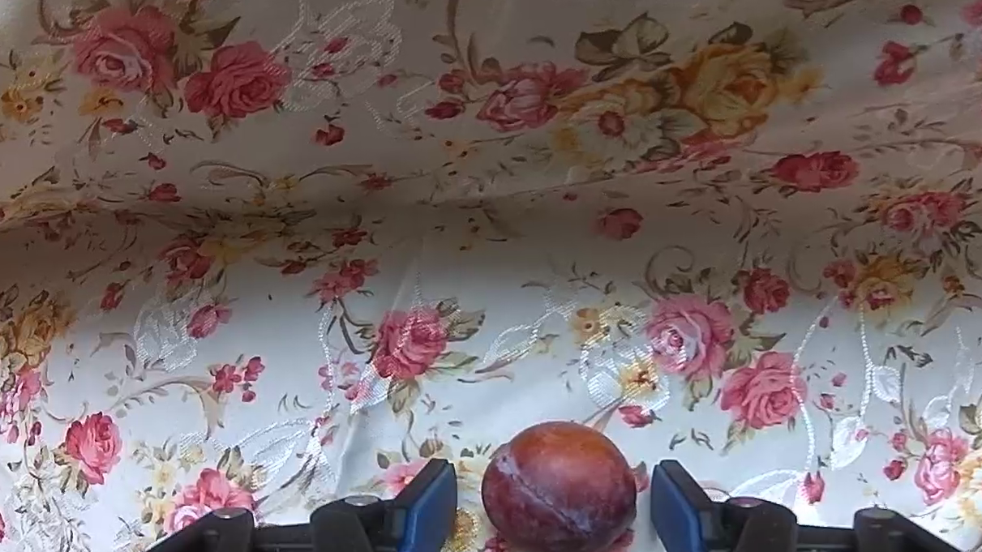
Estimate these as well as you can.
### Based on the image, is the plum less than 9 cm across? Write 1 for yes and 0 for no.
1

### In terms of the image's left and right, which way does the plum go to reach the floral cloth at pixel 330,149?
Left.

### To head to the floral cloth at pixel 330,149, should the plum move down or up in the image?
Up.

